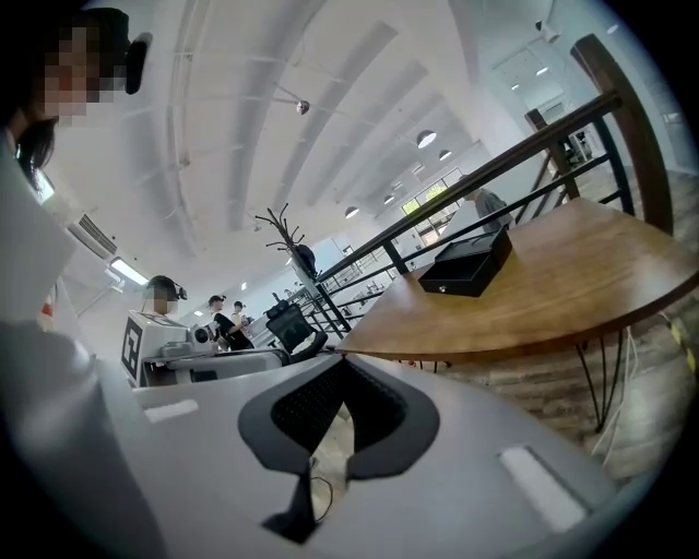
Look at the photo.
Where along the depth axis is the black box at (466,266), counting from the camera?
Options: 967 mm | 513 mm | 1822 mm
513 mm
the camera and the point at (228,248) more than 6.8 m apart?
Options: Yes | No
No
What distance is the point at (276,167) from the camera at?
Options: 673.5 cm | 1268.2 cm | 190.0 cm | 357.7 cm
357.7 cm
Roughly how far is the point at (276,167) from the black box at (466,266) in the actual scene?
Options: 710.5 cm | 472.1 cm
472.1 cm
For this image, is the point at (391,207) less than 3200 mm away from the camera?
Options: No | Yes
No
